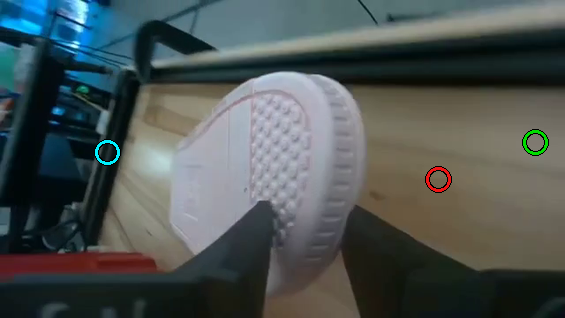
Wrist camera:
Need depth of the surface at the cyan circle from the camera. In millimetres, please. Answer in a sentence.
The estimated depth of the surface at the cyan circle from the camera is 527mm.

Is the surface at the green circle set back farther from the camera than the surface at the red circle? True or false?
False.

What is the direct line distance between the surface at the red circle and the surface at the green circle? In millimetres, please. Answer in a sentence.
The distance of the surface at the red circle from the surface at the green circle is about 41mm.

